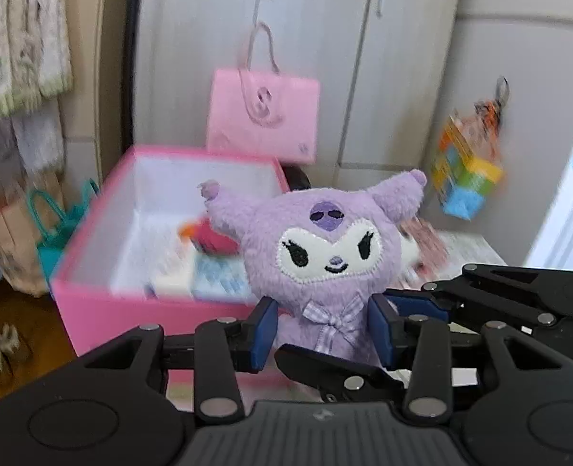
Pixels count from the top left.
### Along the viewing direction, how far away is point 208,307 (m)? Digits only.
0.236

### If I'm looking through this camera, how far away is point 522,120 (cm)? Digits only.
78.5

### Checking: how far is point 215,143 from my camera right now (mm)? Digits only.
967

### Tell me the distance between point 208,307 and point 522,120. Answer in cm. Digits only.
95.3

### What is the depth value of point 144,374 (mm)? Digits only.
72

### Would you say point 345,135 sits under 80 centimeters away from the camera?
No

